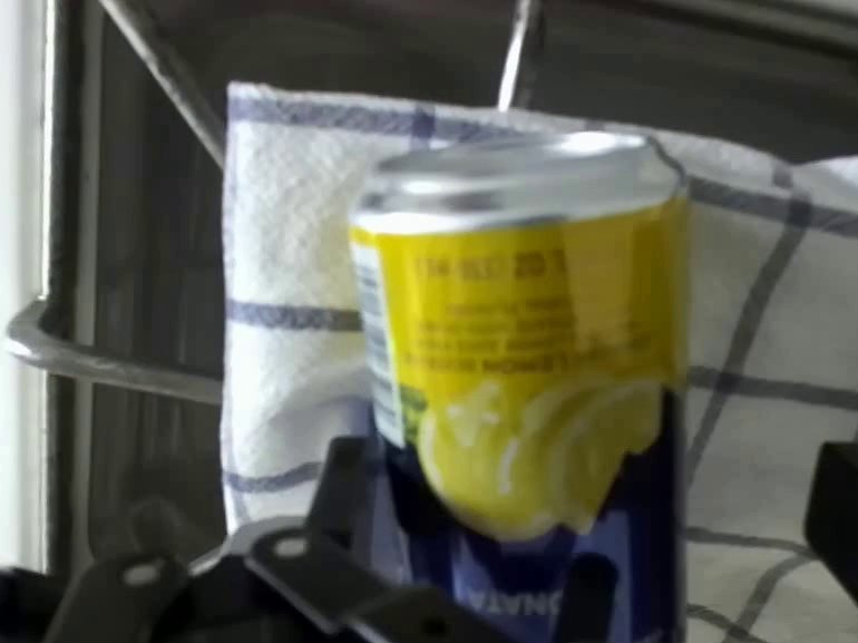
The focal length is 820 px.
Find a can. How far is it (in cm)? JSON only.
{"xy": [518, 232], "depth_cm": 12.9}
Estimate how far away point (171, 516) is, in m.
0.26
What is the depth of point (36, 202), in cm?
21.5
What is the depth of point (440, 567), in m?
0.15
